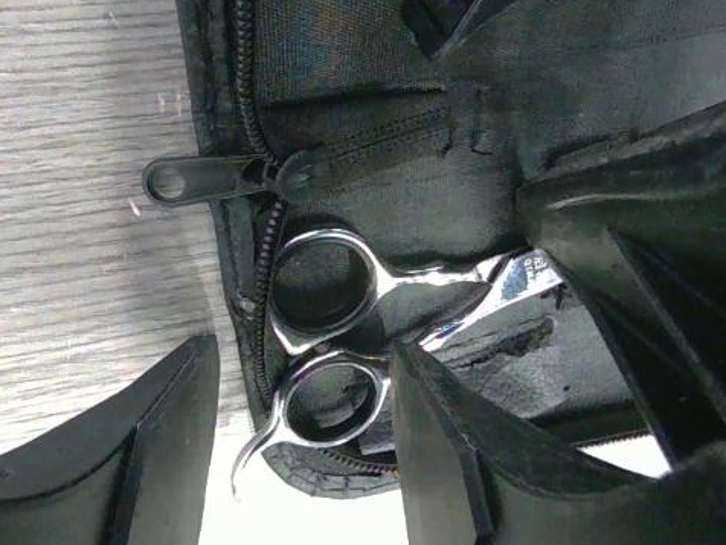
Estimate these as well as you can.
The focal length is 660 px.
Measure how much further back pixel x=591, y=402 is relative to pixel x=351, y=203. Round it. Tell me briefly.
Depth-wise, pixel x=591, y=402 exceeds pixel x=351, y=203 by 6 centimetres.
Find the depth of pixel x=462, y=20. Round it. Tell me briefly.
In camera coordinates, pixel x=462, y=20 has a depth of 12 centimetres.
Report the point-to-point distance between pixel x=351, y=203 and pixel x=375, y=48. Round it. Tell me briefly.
The estimated distance from pixel x=375, y=48 to pixel x=351, y=203 is 3 centimetres.
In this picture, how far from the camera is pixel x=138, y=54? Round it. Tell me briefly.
The scene depth at pixel x=138, y=54 is 12 centimetres.
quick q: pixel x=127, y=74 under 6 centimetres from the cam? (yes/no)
No.
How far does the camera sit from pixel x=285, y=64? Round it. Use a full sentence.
The distance between the camera and pixel x=285, y=64 comes out to 12 centimetres.
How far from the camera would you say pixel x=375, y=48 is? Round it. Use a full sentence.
Seen from the camera, pixel x=375, y=48 lies at a depth of 13 centimetres.
